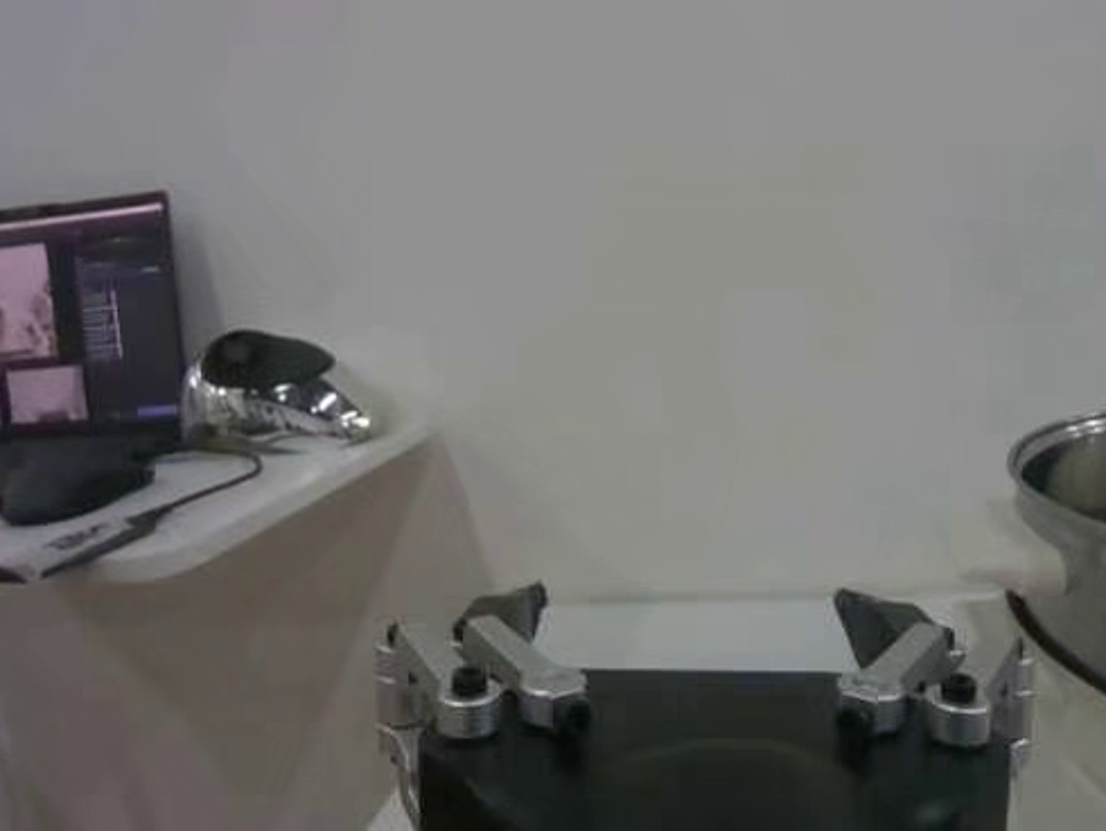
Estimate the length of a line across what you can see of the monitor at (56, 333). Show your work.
True size ≈ 23.5 cm
Edges: (43, 207), (66, 431)
Size in pixels = √((66 - 43)² + (431 - 207)²) = 225 px
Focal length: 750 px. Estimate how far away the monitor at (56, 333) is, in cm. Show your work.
Depth = focal length · true size / size in pixels = 750 · 23.5 / 225 = 78.3 cm
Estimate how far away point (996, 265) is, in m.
0.66
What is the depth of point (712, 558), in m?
0.75
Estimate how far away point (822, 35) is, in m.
0.64
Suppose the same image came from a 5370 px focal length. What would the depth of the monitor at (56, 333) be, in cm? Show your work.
Depth = focal length · true size / size in pixels = 5370 · 23.5 / 225 = 560.9 cm
